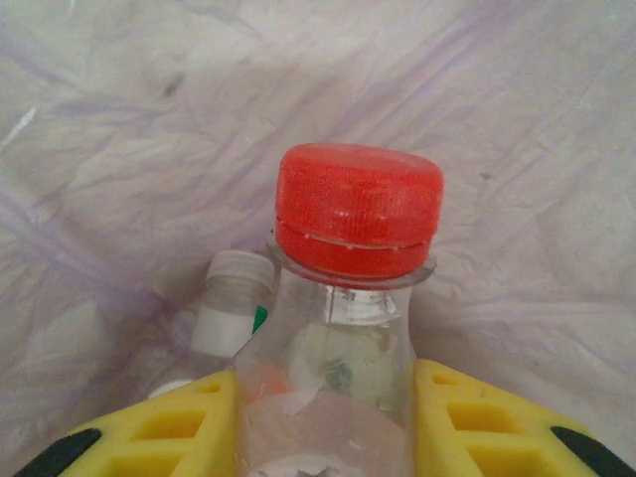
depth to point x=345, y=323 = 2.9 inches.
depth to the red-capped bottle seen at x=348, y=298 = 2.9 inches.
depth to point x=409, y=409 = 3.0 inches.
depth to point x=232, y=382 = 3.2 inches.
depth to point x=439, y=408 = 2.7 inches.
